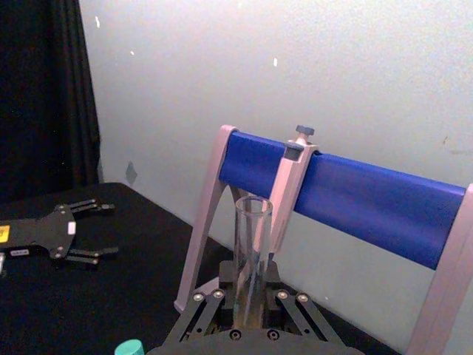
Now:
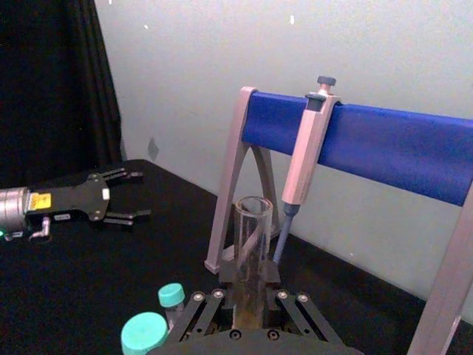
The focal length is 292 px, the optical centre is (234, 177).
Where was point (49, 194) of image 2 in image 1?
[7, 227]
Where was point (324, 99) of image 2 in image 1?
[302, 149]
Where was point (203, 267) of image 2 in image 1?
[172, 308]
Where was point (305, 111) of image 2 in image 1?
[283, 159]
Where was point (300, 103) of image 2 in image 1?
[279, 148]
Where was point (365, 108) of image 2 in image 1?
[343, 160]
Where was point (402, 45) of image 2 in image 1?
[380, 97]
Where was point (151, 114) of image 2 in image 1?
[131, 138]
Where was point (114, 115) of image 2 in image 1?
[94, 136]
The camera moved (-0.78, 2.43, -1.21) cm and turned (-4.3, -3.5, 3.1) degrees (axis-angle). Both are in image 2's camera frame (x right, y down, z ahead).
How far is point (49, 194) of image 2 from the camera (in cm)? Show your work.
Same point in image 1: (7, 227)
Lens distortion: small
Without the rotation = (7, 227) rotated by (4.3, 3.5, -3.1) degrees = (39, 214)
Shift in y = 214 - 194 = 20 px
Pixels from centre = 214 - 177 = 37 px
Depth = (focal length × move down - pixels from centre × move ahead) / shift = (292 × 2.43 - 37 × (-1.21)) / 20 = (709.56 - (-44.77)) / 20 = 754.33 / 20 = 37.7 cm
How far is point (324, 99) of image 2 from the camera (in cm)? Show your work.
Same point in image 1: (302, 149)
Lens distortion: small
Without the rotation = (302, 149) rotated by (4.3, 3.5, -3.1) degrees = (320, 122)
Shift in y = 122 - 99 = 23 px
Pixels from centre = 122 - 177 = -55 px
Depth = (focal length × move down - pixels from centre × move ahead) / shift = (292 × 2.43 - (-55) × (-1.21)) / 23 = (709.56 - 66.55) / 23 = 643.01 / 23 = 28.0 cm
